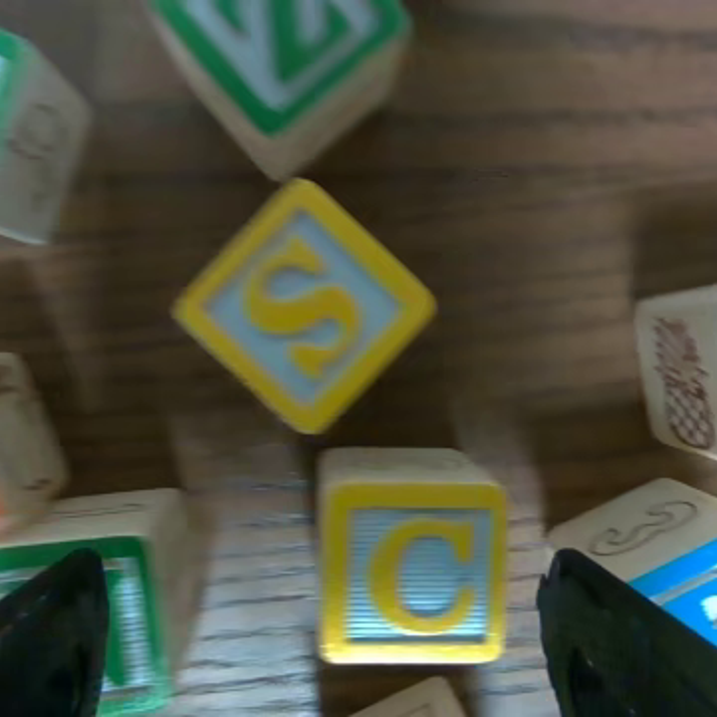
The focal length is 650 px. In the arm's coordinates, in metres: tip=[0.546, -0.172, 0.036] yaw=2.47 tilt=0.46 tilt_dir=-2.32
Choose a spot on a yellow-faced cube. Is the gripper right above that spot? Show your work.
Yellow-faced cube: pixel (409, 498)
Where the gripper would land: (312, 572)
Error right in the image ≈ 0.015 m
Error up in the image ≈ 0.011 m
Image right, in the arm's axes = (cos(yaw), sin(yaw)) = (cos(2.47), sin(2.47)) = (-0.783, 0.622)
Image up, in the arm's axes = (-sin(yaw), cos(yaw)) = (-0.622, -0.783)
Move = error right * image right + error up * image up = 0.015 * (-0.783, 0.622) + 0.011 * (-0.622, -0.783) = (-0.019, 0.001) m
Target = tip + move = (0.546, -0.172) + (-0.019, 0.001) = (0.527, -0.171) m
Distance to move = sqrt((-0.019)^2 + 0.001^2) = 0.019 m
Lined up (within 0.02 m)? 0.019 < 0.02, so yes
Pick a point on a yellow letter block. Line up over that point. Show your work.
Yellow letter block: pixel (307, 307)
Where the gripper would land: (312, 572)
Error right in the image ≈ -0.001 m
Error up in the image ≈ 0.041 m
Image right, in the arm's axes = (cos(yaw), sin(yaw)) = (cos(2.47), sin(2.47)) = (-0.783, 0.622)
Image up, in the arm's axes = (-sin(yaw), cos(yaw)) = (-0.622, -0.783)
Move = error right * image right + error up * image up = -0.001 * (-0.783, 0.622) + 0.041 * (-0.622, -0.783) = (-0.025, -0.033) m
Target = tip + move = (0.546, -0.172) + (-0.025, -0.033) = (0.521, -0.205) m
Distance to move = sqrt((-0.025)^2 + (-0.033)^2) = 0.041 m
Already lined up (within 0.02 m)? 0.041 >= 0.02, so no
